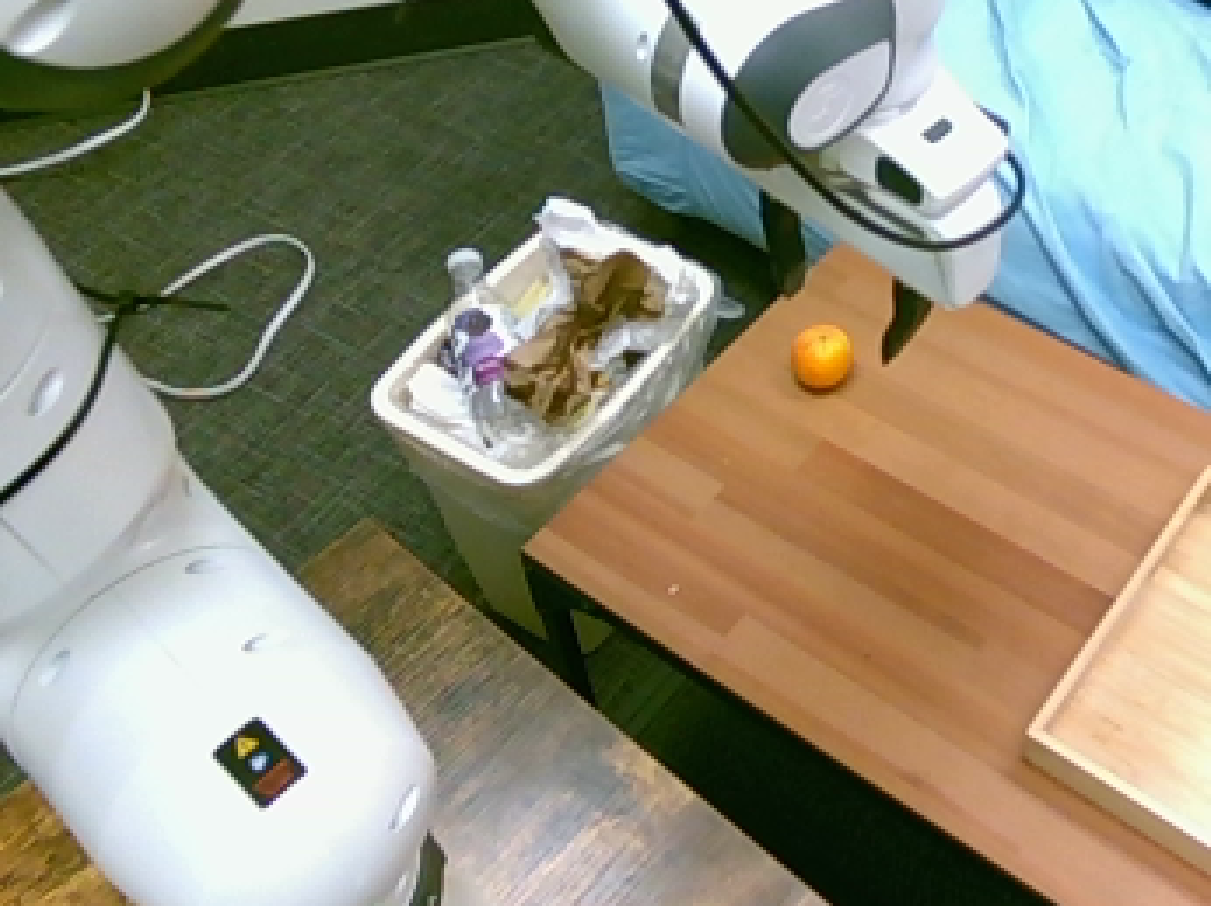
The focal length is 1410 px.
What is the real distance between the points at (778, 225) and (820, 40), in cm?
27.7
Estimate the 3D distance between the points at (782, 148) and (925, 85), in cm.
12.9
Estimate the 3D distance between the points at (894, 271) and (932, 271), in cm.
4.4
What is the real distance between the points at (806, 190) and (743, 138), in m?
0.201
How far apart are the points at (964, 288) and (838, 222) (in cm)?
9.6
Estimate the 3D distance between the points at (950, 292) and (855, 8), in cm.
21.0
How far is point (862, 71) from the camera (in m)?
0.678
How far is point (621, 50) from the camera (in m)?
0.690
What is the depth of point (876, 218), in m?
0.835
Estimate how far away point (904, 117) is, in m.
0.770
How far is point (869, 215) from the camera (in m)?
0.837
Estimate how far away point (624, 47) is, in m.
0.688
